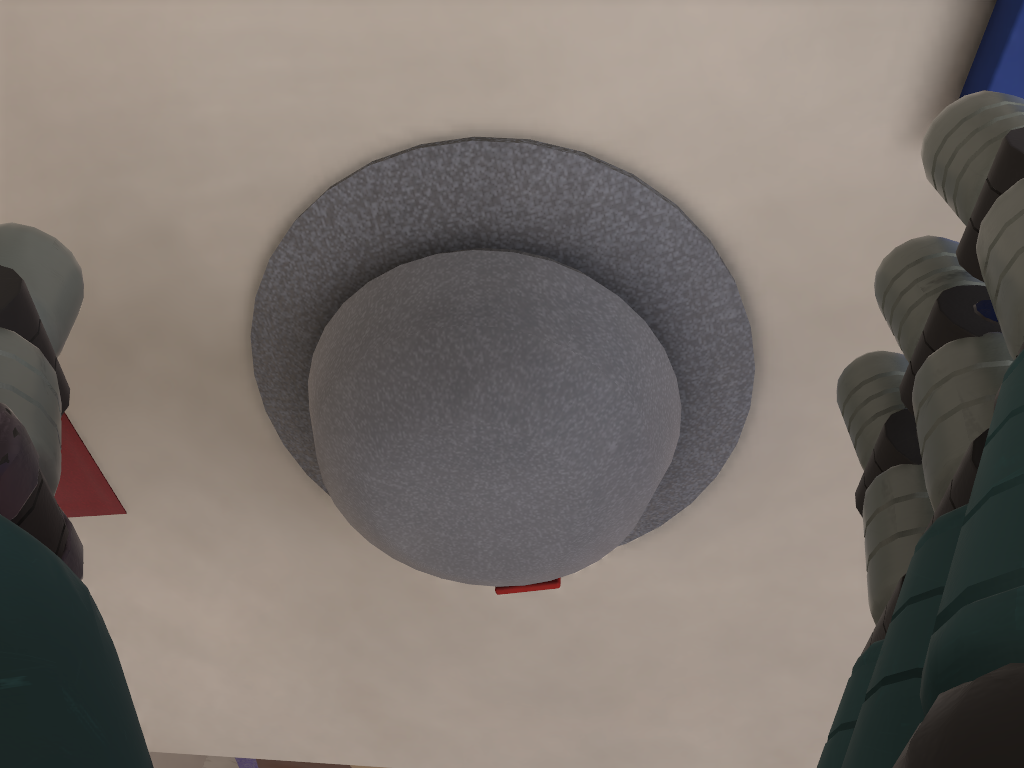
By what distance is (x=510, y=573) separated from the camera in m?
0.459

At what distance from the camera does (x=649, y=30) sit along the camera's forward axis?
1.295ft

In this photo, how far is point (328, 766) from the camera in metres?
1.717

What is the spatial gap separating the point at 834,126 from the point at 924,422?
310mm

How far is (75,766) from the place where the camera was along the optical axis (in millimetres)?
86

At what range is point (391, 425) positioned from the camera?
41.0cm

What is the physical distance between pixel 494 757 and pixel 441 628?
20.8 cm

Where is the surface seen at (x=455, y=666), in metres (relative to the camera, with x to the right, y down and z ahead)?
(-0.053, 0.263, 0.713)

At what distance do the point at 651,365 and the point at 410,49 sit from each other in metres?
0.217

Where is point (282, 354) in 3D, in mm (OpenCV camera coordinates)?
(-154, -20, 513)

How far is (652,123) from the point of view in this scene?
0.421 m

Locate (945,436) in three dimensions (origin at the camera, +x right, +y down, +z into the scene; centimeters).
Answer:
(8.2, 1.0, 14.6)

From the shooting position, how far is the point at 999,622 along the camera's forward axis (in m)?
0.066

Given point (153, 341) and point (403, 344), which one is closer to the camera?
point (403, 344)

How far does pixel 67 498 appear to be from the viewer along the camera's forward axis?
63.0cm

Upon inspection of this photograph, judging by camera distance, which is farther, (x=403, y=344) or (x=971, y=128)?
(x=403, y=344)

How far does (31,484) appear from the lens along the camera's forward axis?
0.412 feet

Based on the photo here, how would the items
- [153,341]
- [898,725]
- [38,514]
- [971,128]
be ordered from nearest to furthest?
[898,725], [38,514], [971,128], [153,341]

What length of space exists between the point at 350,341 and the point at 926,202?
0.334 m

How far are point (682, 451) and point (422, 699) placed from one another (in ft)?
1.311

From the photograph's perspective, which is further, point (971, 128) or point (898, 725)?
point (971, 128)

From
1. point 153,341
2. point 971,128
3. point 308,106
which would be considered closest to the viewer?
point 971,128

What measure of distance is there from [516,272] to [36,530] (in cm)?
31.3
